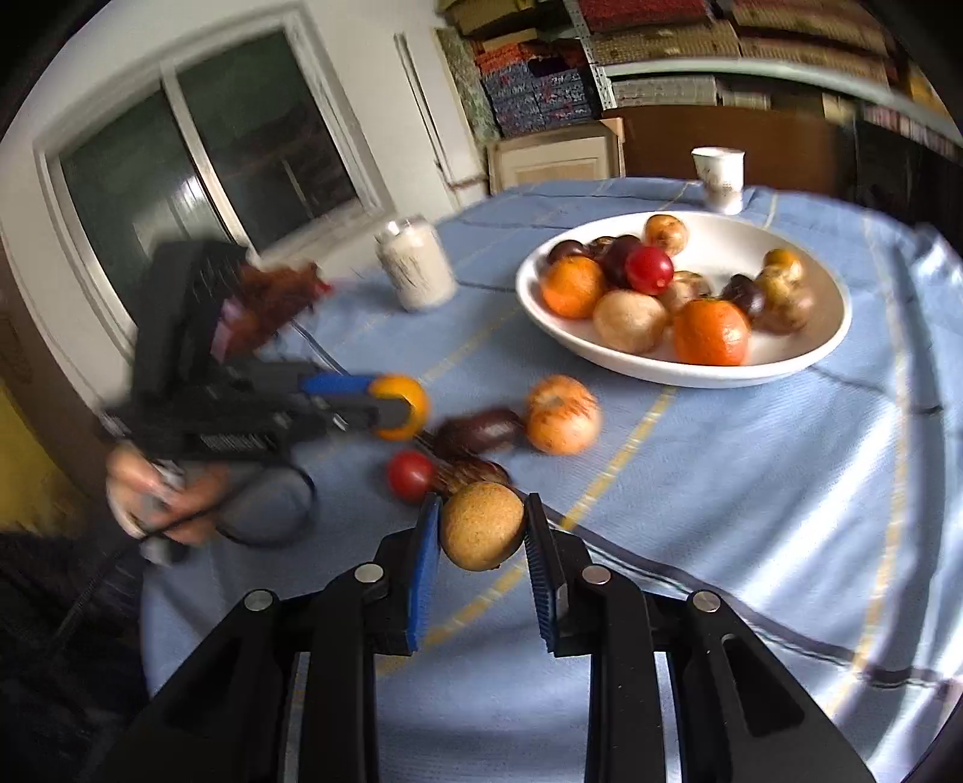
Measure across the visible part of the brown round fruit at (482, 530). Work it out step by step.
Physical size ≈ 2.7 cm
Opposite edges: (482, 482), (482, 570)
Size in the image = 570 − 482 = 88 px
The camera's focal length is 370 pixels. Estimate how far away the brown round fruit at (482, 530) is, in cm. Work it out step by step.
Depth = focal length × physical size / size in the image = 370 × 2.7 / 88 = 11.4 cm
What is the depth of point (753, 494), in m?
0.135
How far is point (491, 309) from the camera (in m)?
0.328
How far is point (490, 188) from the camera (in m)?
1.546
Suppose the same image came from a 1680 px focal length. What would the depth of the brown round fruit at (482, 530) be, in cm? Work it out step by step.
Depth = focal length × physical size / size in the image = 1680 × 2.7 / 88 = 51.5 cm
